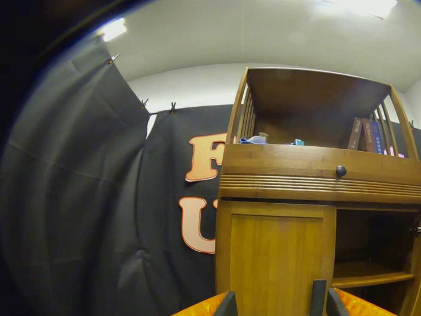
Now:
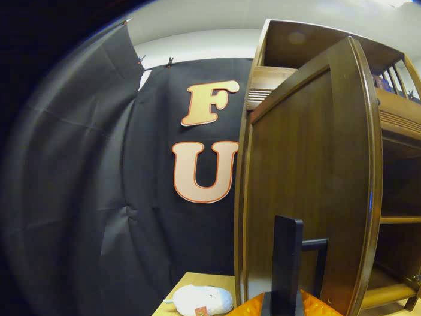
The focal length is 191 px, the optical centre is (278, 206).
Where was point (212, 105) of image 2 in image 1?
[212, 160]
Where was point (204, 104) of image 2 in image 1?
[205, 158]
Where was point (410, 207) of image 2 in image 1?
[397, 260]
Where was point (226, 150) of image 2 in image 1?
hidden
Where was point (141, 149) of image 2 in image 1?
[152, 199]
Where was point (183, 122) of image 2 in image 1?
[187, 177]
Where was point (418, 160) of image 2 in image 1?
[402, 214]
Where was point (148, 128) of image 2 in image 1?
[157, 179]
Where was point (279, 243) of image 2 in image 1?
moved
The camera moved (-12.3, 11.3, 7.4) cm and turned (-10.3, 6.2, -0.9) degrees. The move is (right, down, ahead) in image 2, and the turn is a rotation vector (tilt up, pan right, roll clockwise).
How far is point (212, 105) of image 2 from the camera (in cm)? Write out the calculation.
Match in image 1: (212, 160)
Lens distortion: too large to triangulate
Depth ≈ 78.2 cm
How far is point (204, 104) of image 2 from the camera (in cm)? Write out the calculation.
Match in image 1: (205, 158)
Lens distortion: too large to triangulate
Depth ≈ 77.5 cm
